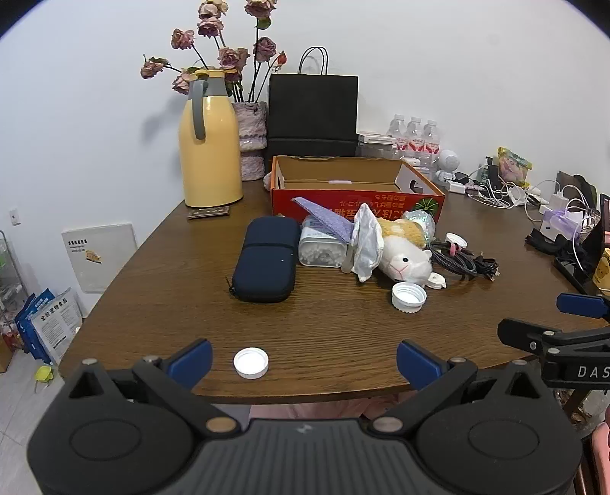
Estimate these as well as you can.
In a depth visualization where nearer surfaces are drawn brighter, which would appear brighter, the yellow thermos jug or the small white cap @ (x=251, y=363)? the small white cap
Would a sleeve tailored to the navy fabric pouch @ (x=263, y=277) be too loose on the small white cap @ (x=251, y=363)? yes
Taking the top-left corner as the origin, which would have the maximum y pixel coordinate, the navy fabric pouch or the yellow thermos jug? the navy fabric pouch
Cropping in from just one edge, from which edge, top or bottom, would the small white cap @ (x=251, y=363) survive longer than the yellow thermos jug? top
